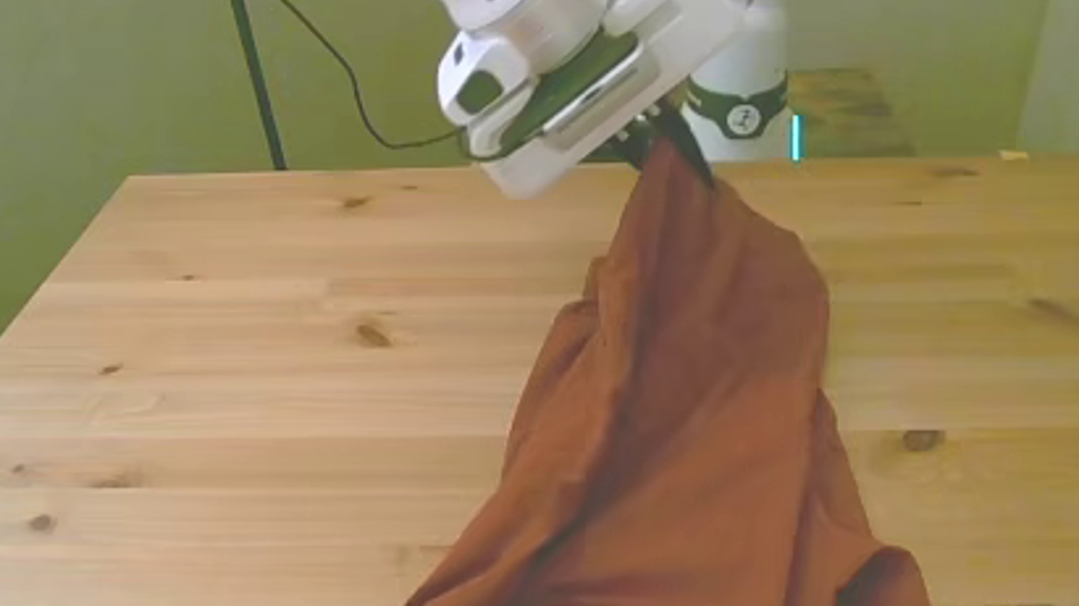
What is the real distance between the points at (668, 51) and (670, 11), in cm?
2.6
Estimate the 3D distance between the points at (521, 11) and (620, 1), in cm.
7.1
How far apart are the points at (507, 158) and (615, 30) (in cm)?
11.3
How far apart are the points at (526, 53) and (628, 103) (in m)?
0.09
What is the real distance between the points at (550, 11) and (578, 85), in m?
0.07
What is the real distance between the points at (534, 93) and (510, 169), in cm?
6.2
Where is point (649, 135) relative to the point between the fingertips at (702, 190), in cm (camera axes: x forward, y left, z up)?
-3.6, 4.1, 3.7
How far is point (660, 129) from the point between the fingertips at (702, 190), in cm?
7.1
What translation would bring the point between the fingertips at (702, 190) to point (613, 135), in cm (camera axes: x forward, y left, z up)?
-5.2, 6.7, 3.5
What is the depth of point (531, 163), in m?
0.71
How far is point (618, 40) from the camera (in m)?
0.67
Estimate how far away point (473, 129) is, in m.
0.68
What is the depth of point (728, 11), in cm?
66.8
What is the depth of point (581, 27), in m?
0.63
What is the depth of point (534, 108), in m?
0.69
